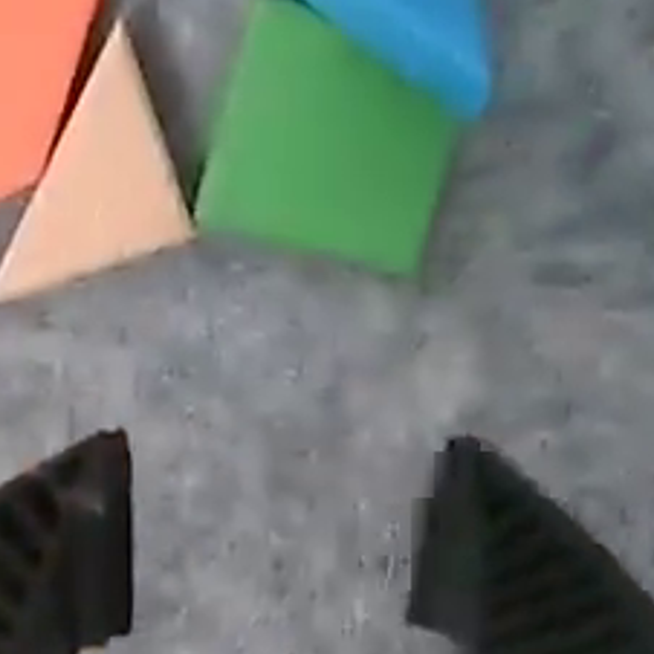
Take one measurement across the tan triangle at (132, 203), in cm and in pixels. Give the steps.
Physical size ≈ 2.3 cm
Edge pixels: (50, 164), (191, 231)
Size in pixels = √((191 - 50)² + (231 - 164)²) = 156 px
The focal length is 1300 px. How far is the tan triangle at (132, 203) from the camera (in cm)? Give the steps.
Depth = focal length × physical size / size in pixels = 1300 × 2.3 / 156 = 19.2 cm
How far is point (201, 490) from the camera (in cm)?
20.8
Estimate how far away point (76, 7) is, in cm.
18.9
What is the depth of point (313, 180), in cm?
19.5
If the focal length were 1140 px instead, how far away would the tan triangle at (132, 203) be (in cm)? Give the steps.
Depth = focal length × physical size / size in pixels = 1140 × 2.3 / 156 = 16.8 cm
